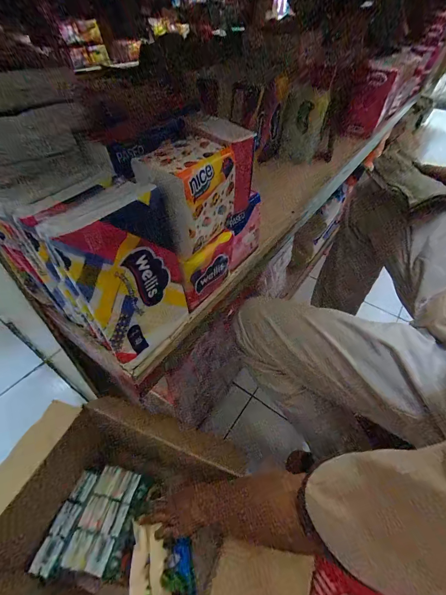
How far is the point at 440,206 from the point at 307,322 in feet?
1.120

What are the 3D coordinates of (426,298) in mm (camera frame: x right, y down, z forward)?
(328, 2, 435)

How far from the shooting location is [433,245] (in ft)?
1.612

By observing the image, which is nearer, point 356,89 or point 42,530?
point 42,530

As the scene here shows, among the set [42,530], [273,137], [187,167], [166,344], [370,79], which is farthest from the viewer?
[370,79]

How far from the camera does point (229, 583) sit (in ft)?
1.740

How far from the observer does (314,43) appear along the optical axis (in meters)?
0.569

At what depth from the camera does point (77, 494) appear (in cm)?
56.7

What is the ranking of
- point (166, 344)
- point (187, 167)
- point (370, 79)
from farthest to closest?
point (370, 79) → point (166, 344) → point (187, 167)

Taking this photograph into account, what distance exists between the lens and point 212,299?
1.320ft

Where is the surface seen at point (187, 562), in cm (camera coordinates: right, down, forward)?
(-7.2, 53.8, 54.7)

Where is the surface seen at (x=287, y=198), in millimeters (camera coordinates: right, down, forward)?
(204, -312, 854)

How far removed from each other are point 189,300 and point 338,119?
0.759 meters

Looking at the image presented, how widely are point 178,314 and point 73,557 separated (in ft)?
1.783

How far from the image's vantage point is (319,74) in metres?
0.634

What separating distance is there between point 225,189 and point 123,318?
18.1 centimetres

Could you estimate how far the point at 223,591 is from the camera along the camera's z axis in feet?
1.702

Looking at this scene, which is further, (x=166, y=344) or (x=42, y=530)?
(x=42, y=530)

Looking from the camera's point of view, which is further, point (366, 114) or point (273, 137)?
point (366, 114)

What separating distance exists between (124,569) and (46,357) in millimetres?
624

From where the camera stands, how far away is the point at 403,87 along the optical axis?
3.511 ft

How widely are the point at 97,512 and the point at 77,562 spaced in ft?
0.247

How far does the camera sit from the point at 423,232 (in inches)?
20.06
